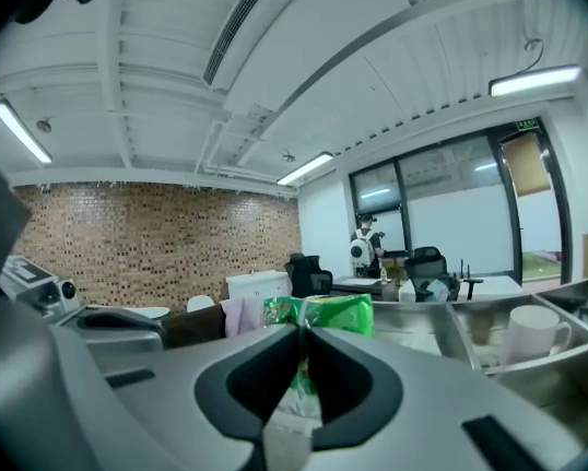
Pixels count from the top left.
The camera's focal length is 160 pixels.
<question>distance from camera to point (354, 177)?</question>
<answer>310.0cm</answer>
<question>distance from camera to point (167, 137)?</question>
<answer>187.9cm</answer>
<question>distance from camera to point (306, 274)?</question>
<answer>159.0cm</answer>
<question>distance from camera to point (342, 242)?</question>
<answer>298.2cm</answer>
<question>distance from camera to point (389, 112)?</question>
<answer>177.7cm</answer>
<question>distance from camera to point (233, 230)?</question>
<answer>310.7cm</answer>
